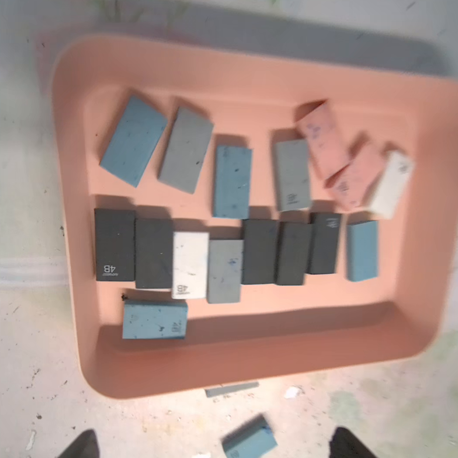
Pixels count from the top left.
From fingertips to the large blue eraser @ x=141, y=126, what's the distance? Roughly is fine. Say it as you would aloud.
Six inches.

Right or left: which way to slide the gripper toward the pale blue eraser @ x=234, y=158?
Right.

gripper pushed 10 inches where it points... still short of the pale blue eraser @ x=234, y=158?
No.

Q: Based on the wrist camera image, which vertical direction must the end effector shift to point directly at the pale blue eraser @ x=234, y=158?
Up.

